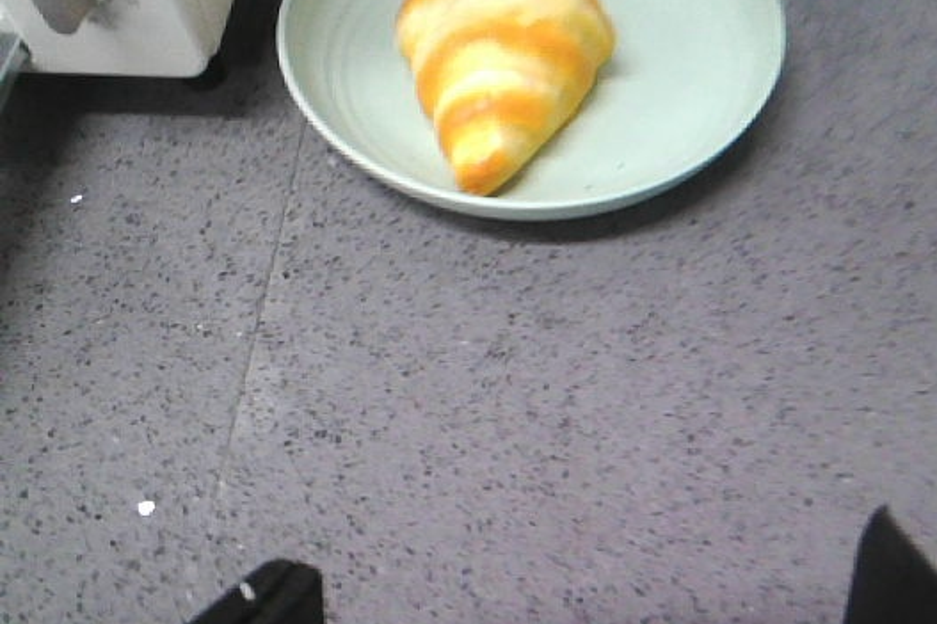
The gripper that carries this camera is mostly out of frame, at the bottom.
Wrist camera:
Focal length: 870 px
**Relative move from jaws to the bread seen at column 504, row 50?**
left 0.026 meters; up 0.070 meters; forward 0.238 meters

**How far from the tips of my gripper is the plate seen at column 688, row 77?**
0.291 meters

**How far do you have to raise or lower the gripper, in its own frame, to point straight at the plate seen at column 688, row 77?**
up 0.060 meters

